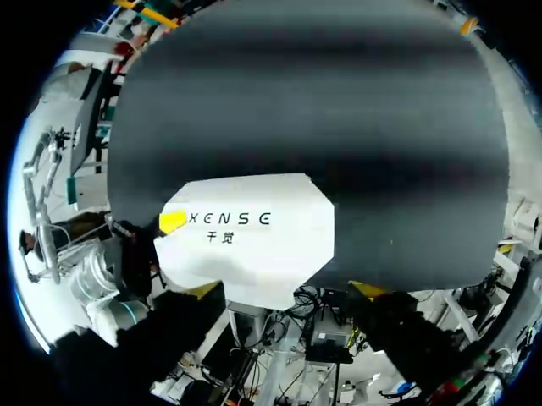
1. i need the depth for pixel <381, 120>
About 204 mm
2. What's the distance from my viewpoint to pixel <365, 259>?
About 258 mm
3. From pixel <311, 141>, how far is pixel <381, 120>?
About 115 mm
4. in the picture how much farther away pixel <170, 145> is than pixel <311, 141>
About 59 mm
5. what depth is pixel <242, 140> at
About 261 mm
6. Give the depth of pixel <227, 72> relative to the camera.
About 236 mm
